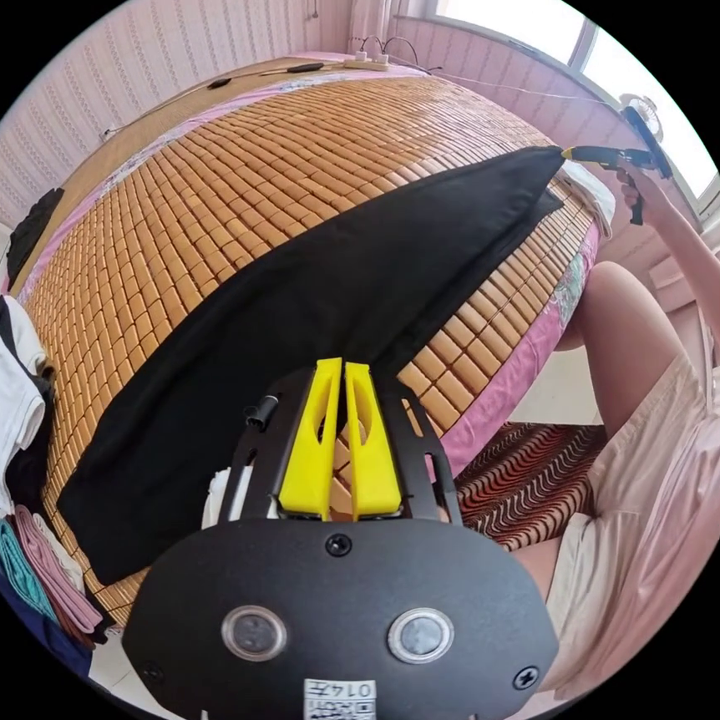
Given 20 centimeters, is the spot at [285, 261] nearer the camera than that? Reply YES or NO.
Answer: NO
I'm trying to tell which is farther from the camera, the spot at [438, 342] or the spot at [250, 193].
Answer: the spot at [250, 193]
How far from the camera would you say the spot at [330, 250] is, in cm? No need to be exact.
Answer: ~25 centimeters
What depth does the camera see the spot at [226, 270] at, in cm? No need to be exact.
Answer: ~24 centimeters
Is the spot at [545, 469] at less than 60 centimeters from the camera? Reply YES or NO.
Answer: YES
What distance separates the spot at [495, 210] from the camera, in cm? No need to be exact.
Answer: ~30 centimeters
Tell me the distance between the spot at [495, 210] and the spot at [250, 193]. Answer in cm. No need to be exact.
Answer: ~38 centimeters
